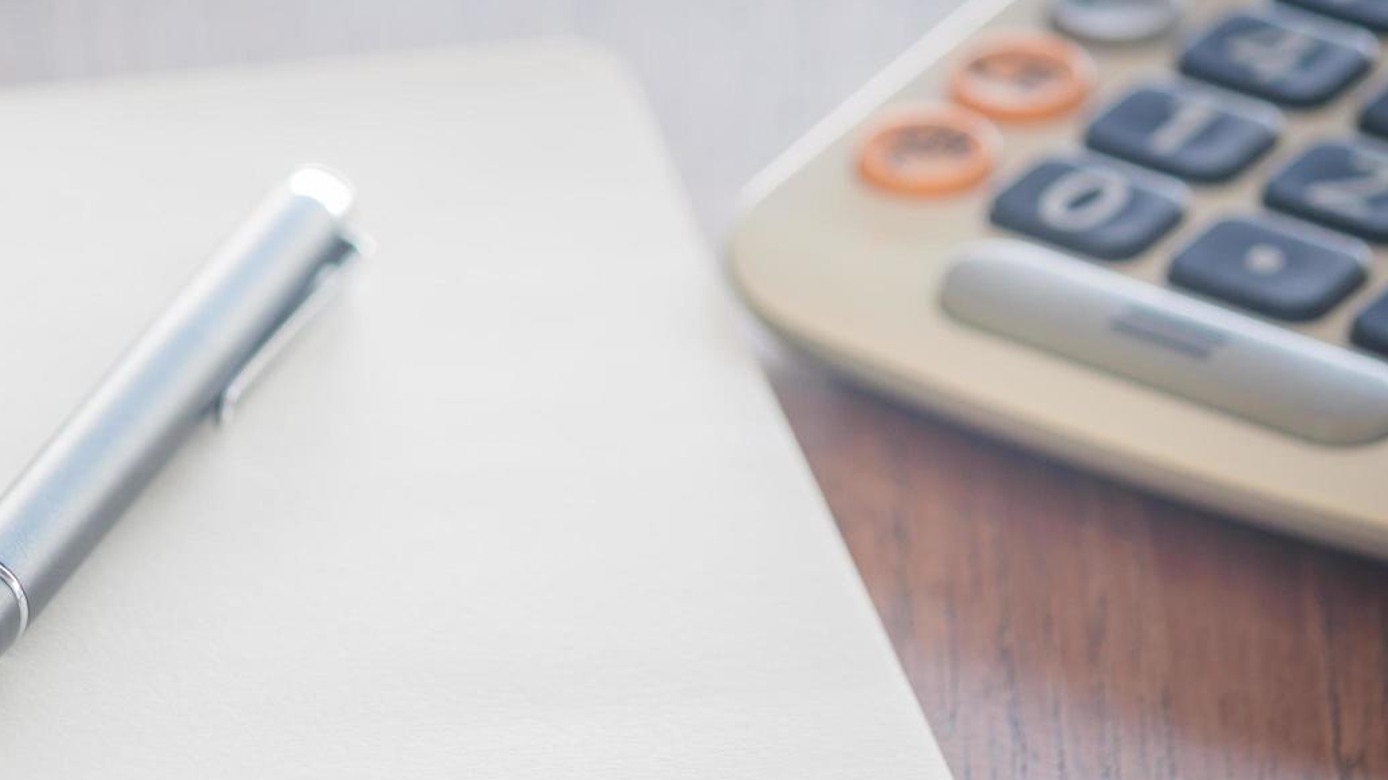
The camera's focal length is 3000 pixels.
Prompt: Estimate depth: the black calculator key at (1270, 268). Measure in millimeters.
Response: 324 mm

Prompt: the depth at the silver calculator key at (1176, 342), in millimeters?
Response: 318 mm

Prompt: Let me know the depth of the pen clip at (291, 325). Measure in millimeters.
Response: 330 mm

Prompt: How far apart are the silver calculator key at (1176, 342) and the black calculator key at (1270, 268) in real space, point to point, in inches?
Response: 0.6 in

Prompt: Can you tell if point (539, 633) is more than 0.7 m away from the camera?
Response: No

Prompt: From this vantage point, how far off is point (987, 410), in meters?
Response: 0.322 m

